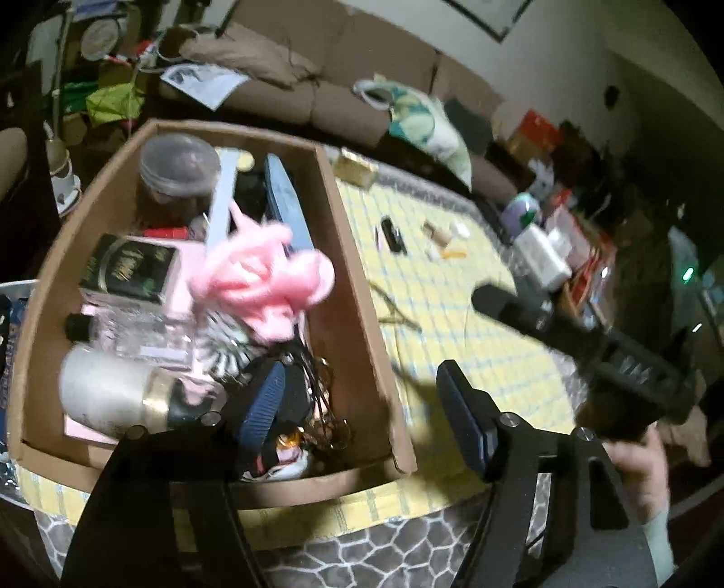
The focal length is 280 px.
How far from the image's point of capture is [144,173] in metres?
0.169

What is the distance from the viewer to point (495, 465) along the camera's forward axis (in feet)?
0.207

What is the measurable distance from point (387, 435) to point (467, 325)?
282 mm

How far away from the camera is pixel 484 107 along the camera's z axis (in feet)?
4.506

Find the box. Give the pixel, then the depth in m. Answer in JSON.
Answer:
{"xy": [358, 290], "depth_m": 0.196}

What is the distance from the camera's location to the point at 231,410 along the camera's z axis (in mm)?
80

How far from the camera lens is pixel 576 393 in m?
0.427

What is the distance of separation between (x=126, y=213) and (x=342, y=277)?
23.2 centimetres

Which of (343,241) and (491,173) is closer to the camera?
(343,241)

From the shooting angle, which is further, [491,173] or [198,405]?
[491,173]

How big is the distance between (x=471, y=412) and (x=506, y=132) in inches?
97.45

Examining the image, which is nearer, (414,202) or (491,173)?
(414,202)

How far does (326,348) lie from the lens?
219mm

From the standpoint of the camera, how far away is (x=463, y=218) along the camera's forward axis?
0.629 m

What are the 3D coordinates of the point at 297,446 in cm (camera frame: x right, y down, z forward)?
(-4.5, 11.1, 17.5)

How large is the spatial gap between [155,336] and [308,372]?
106 millimetres

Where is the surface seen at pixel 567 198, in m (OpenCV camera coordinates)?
(0.692, -0.310, 0.706)

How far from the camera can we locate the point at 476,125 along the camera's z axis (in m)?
1.350
